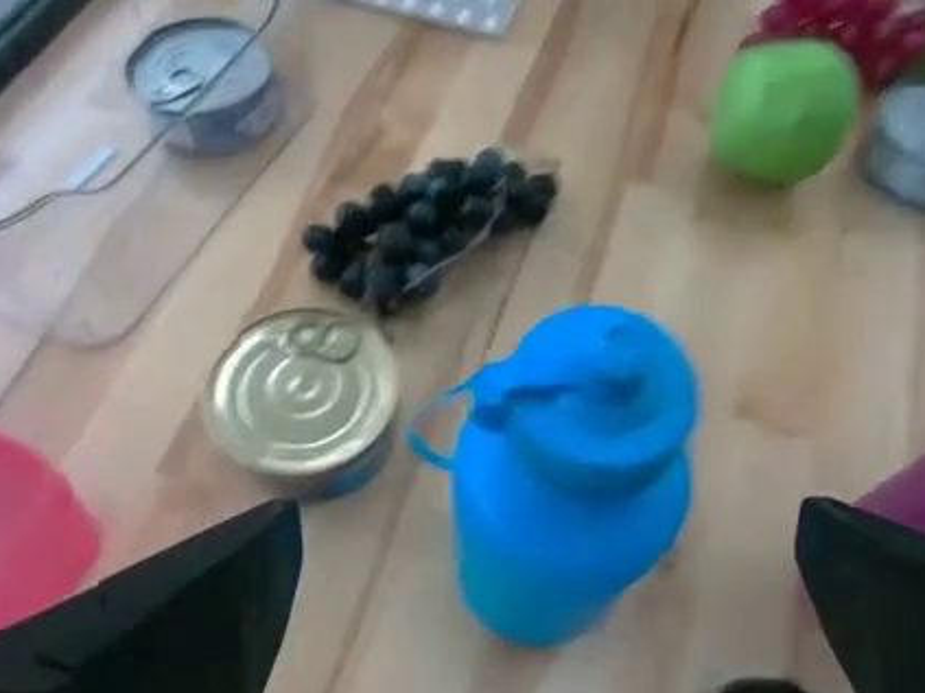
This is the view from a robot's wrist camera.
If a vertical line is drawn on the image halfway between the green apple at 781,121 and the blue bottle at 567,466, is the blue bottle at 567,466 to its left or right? left
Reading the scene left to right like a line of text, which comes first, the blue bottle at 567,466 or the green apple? the blue bottle
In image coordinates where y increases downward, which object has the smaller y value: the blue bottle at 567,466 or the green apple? the green apple
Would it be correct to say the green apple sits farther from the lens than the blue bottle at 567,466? yes
